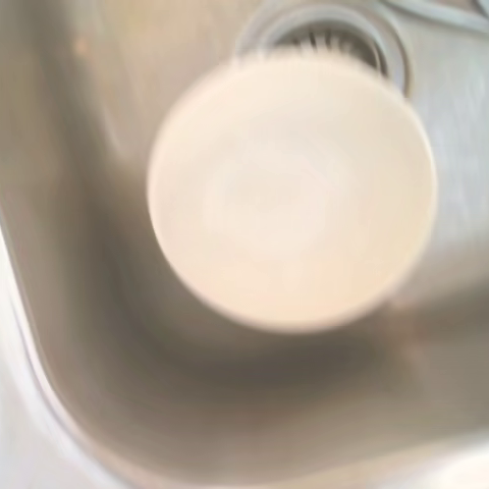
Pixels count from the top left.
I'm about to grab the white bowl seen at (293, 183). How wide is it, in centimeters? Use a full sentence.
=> To fit around the white bowl seen at (293, 183), the fingers should spread 15.4 cm.
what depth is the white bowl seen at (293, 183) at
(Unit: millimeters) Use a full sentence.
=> The range from the camera to the white bowl seen at (293, 183) is 356 mm.
